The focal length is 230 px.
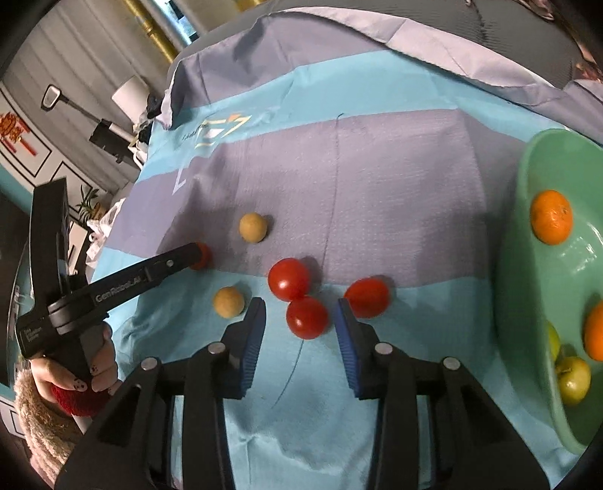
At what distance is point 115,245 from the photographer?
336mm

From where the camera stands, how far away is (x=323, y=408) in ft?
0.377

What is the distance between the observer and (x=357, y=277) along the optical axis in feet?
0.534

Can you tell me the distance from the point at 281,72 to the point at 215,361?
0.489 meters

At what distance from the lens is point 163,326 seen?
0.197 meters

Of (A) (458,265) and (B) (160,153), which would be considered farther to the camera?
(B) (160,153)

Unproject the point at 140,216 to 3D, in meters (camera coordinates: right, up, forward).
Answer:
(-0.289, 0.053, 0.338)

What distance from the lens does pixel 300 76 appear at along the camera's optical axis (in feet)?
1.143

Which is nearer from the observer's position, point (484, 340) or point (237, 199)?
point (484, 340)

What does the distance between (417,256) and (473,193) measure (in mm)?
60

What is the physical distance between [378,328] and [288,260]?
0.078m

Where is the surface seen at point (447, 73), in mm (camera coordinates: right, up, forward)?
(224, 266, 227)

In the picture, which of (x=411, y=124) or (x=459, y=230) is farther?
(x=411, y=124)

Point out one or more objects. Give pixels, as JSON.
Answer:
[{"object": "houseplant", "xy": [88, 205]}]

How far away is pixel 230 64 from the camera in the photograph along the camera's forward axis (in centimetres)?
36.0

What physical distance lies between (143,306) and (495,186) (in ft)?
1.111

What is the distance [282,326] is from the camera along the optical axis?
16.5cm

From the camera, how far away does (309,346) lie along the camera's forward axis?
15.0 centimetres
